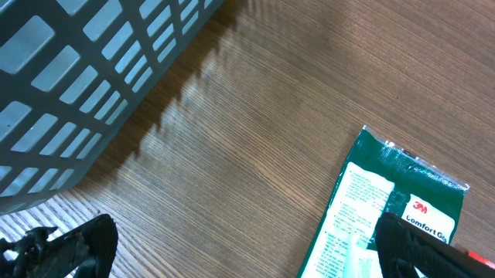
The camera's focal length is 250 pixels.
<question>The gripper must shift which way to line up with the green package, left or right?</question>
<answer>right</answer>
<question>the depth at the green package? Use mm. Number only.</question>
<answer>264</answer>
